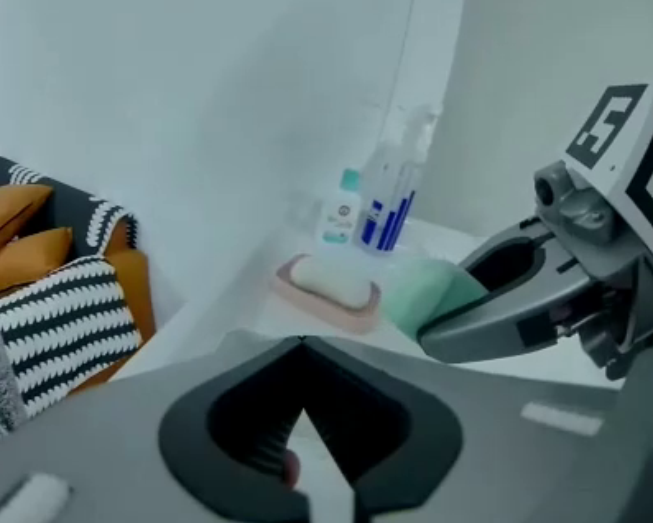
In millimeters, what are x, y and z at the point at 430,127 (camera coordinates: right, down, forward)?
(147, -179, 299)

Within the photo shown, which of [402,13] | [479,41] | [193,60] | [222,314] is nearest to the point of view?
[222,314]

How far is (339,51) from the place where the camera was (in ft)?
1.148

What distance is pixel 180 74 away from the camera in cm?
38.8

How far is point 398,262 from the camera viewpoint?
42.1 cm

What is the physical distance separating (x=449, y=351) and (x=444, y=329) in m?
0.013

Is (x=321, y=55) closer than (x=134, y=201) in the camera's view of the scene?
Yes

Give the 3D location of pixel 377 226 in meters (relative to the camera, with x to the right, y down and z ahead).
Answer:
(0.083, -0.056, 0.395)

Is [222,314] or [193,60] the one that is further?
[193,60]

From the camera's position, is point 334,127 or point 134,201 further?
point 134,201

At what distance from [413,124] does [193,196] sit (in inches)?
19.22

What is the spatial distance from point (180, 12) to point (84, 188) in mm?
605

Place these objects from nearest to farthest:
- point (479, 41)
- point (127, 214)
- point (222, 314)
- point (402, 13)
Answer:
point (222, 314) < point (402, 13) < point (479, 41) < point (127, 214)

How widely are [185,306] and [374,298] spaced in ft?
0.663

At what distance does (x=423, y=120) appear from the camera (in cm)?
29.7

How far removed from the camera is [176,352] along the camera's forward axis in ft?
0.495

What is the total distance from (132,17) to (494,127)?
970mm

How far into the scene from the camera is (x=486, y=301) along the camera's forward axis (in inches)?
5.01

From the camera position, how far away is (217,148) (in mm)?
458

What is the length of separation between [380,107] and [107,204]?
0.742 metres

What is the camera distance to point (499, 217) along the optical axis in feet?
2.008

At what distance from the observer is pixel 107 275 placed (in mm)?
469

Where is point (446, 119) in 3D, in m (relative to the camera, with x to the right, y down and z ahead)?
(0.305, -0.338, 0.521)
